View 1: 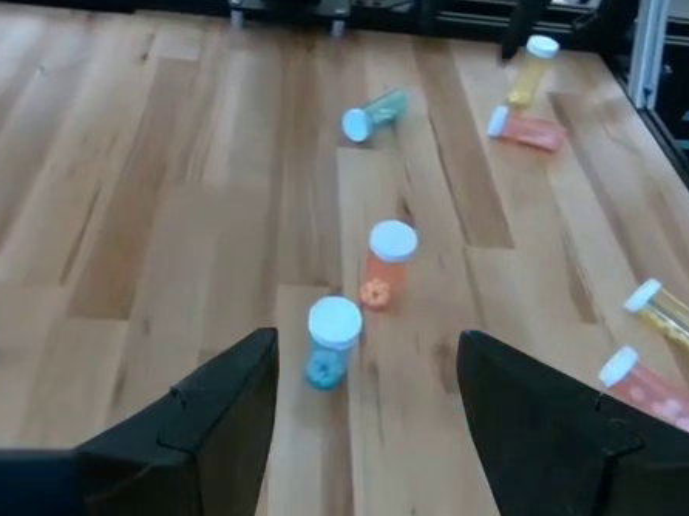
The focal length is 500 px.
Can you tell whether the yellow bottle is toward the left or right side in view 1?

right

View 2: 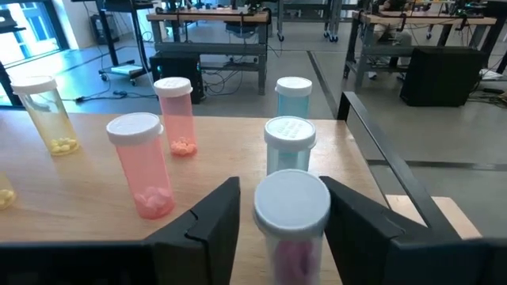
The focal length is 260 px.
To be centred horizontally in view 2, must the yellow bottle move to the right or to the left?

right

